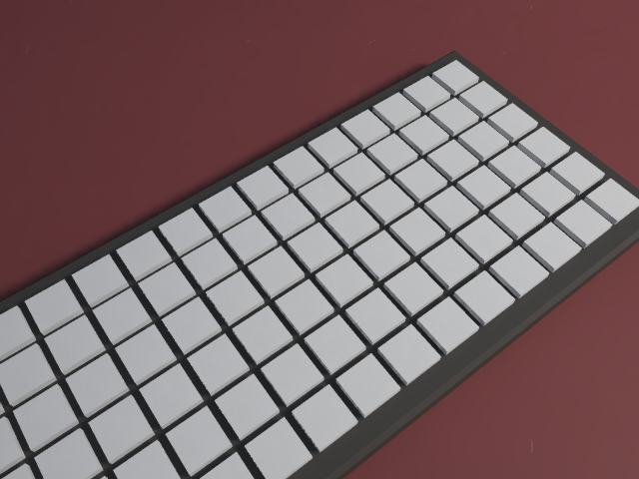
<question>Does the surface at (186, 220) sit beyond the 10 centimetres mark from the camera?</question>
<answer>yes</answer>
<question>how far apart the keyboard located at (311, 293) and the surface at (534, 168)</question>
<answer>Looks like 11.5 centimetres.</answer>
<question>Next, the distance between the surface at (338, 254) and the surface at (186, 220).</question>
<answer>Approximately 6.5 centimetres.</answer>
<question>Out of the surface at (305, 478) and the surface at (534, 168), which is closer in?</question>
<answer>The surface at (305, 478) is nearer.</answer>
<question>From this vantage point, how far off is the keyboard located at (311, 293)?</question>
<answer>About 22.4 centimetres from the camera.</answer>
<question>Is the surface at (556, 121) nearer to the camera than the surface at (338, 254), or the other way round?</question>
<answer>The surface at (338, 254), I think.</answer>
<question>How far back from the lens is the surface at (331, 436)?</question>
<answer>Approximately 19.5 centimetres.</answer>
